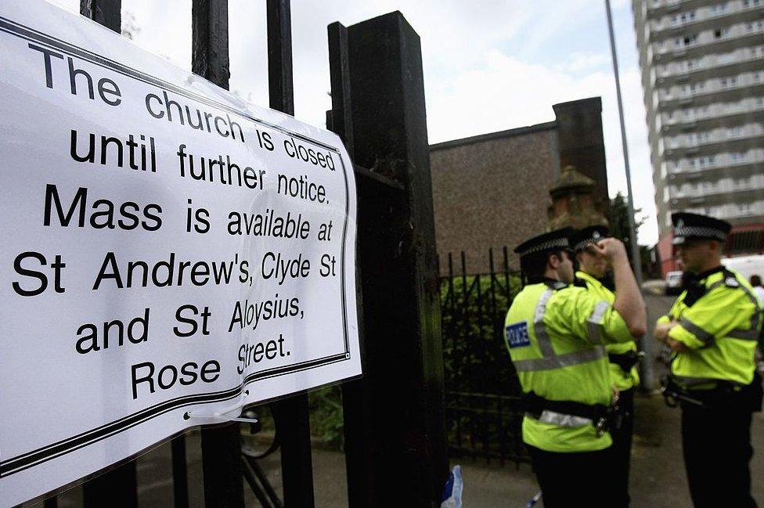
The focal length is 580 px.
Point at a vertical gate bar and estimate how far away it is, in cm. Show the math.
Position in the image: (395, 271)
Edges: (387, 16), (407, 506)
Size in pixels = √((407 - 387)² + (506 - 16)²) = 490 px
Actual size ≈ 121.2 cm
Distance = focal length × actual size / size in pixels = 580 × 121.2 / 490 = 143.5 cm
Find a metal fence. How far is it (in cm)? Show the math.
Position in the image: (480, 362)
Edges: (463, 252), (486, 460)
Size in pixels = √((486 - 463)² + (460 - 252)²) = 209 px
Actual size ≈ 134.7 cm
Distance = focal length × actual size / size in pixels = 580 × 134.7 / 209 = 373.8 cm
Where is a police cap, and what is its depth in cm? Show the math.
Position in the image: (698, 228)
Edges: (674, 226), (730, 228)
Size in pixels = √((730 - 674)² + (228 - 226)²) = 56 px
Actual size ≈ 27.6 cm
Distance = focal length × actual size / size in pixels = 580 × 27.6 / 56 = 285.9 cm
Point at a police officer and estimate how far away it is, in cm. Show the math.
Position in the image: (568, 367)
Edges: (568, 228), (571, 506)
Size in pixels = √((571 - 568)² + (506 - 228)²) = 278 px
Actual size ≈ 107.8 cm
Distance = focal length × actual size / size in pixels = 580 × 107.8 / 278 = 224.9 cm
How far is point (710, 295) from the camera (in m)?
2.666
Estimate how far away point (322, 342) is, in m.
1.223
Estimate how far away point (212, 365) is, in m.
1.046
